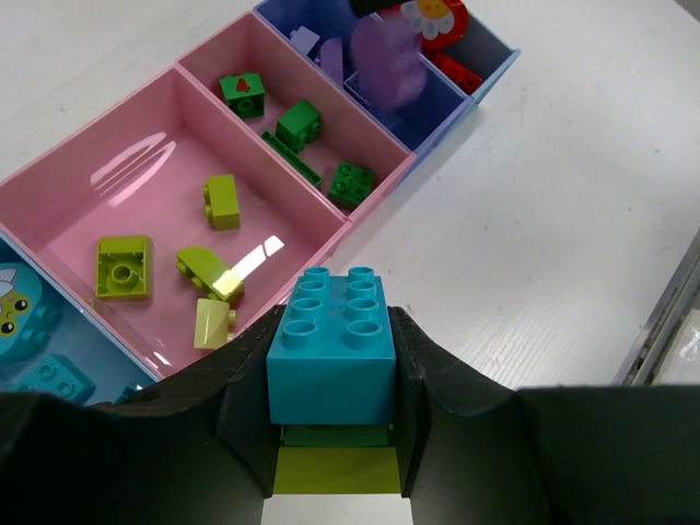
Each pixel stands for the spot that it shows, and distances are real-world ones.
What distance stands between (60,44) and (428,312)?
1.245 feet

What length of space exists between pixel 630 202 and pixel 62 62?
543 mm

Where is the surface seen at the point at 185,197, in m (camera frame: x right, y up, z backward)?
(-0.133, 0.056, -0.338)

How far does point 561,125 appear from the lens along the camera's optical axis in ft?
1.462

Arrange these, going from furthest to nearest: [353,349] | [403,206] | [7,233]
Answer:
[403,206] > [7,233] > [353,349]

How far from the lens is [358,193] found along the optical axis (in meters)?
0.351

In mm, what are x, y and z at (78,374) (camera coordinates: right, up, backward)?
(-181, -70, -279)

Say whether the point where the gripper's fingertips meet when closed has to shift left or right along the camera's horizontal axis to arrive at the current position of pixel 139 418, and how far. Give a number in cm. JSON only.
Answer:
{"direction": "left", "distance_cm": 1.7}

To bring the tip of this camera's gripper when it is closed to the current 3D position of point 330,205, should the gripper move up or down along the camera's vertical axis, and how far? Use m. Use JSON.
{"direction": "up", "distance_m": 0.059}

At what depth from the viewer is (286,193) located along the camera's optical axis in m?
0.314

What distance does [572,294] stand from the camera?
394 mm

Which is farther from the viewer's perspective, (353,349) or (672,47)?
(672,47)

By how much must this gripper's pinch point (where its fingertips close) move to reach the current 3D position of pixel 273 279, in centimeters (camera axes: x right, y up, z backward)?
(-5.6, 0.8, -18.6)

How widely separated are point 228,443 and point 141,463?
0.025 meters

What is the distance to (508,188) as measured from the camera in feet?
1.346

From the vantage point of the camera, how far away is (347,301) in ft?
0.448

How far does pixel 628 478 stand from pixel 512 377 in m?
0.359

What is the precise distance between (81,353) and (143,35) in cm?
27.5

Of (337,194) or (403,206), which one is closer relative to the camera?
(337,194)

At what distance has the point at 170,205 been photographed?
33.3 centimetres

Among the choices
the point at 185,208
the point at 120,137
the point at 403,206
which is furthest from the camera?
the point at 403,206

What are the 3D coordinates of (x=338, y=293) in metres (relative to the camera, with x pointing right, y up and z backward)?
(-0.005, -0.008, -0.143)

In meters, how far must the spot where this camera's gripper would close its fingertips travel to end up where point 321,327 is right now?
0.032

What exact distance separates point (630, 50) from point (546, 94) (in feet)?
0.485

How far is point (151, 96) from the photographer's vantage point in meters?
0.292

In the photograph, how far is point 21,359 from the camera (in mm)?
275
